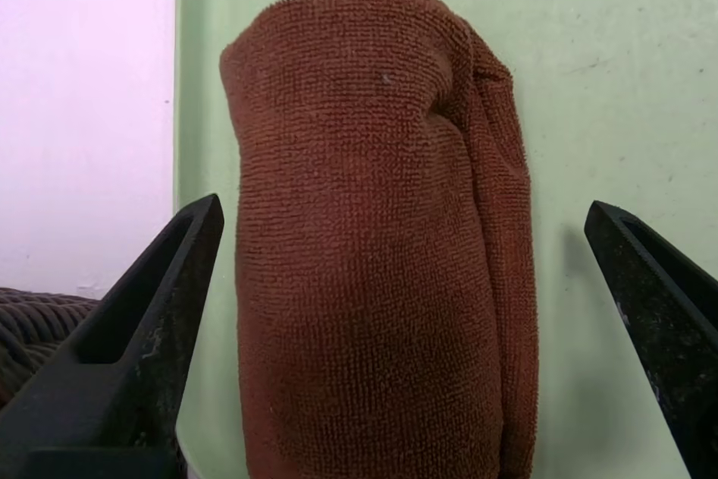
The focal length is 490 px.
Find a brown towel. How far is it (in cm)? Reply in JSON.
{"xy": [388, 334], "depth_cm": 10.6}
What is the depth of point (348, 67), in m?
0.102
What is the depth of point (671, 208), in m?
0.132
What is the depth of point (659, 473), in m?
0.136
